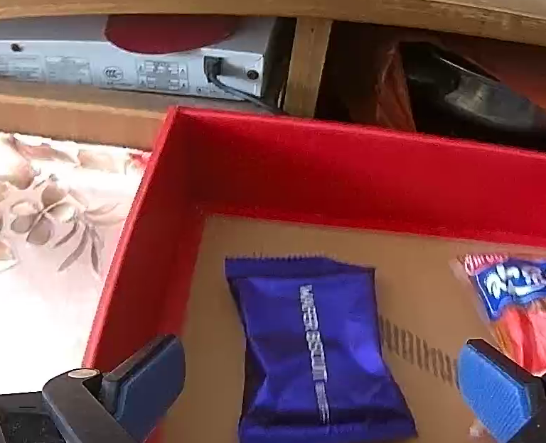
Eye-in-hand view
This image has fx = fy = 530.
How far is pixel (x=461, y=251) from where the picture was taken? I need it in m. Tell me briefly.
Close to 0.297 m.

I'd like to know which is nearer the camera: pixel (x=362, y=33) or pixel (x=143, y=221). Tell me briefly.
Pixel (x=143, y=221) is closer.

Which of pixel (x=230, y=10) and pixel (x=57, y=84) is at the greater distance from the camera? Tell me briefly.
I'd go with pixel (x=57, y=84).

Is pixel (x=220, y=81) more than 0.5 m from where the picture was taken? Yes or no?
no

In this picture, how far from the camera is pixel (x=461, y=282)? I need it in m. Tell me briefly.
Around 0.283 m.

